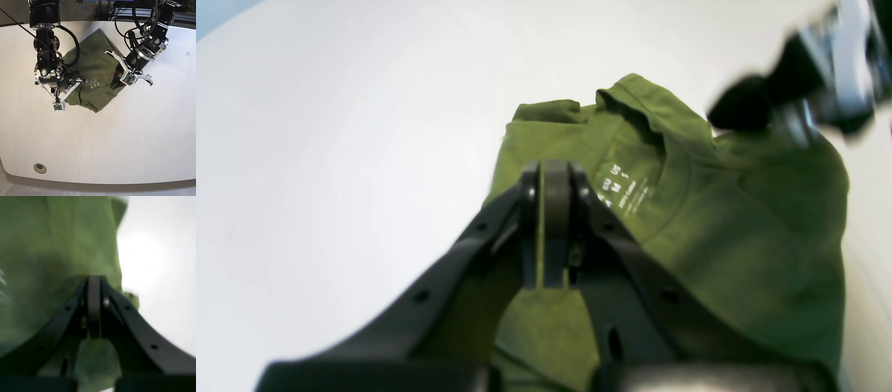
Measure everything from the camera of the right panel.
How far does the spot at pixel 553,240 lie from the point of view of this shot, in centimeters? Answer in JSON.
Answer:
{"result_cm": 9.3}
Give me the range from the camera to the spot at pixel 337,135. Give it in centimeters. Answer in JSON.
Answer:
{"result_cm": 26.4}
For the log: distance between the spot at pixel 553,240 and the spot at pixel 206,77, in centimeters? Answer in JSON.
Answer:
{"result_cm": 44.1}
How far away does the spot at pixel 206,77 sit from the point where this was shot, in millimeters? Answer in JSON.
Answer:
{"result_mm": 312}
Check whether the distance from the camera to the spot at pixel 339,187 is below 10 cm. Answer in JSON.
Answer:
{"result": false}
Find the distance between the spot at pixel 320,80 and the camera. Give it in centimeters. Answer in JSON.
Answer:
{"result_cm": 29.8}
